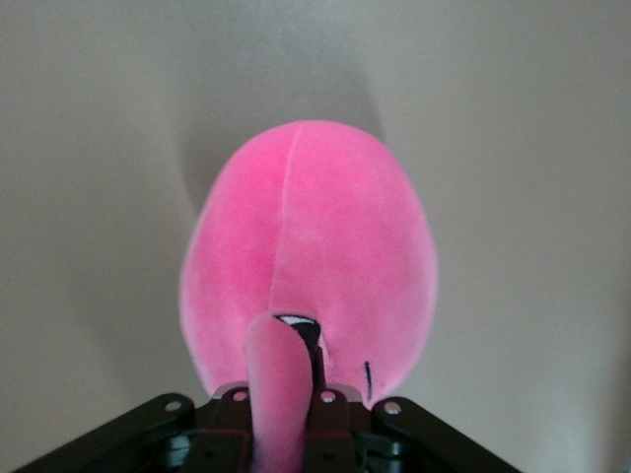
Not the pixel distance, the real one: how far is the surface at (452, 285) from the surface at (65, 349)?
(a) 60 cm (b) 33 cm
(b)

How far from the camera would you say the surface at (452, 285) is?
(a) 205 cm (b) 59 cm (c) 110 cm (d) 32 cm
(d)

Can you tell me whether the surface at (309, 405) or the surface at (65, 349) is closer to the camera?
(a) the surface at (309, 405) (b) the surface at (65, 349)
(a)

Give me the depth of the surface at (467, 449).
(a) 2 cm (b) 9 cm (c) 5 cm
(b)

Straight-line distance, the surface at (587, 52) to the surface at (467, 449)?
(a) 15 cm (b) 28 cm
(b)

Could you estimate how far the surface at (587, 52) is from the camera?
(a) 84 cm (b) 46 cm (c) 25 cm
(c)

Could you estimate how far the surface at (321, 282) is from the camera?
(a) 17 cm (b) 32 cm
(a)

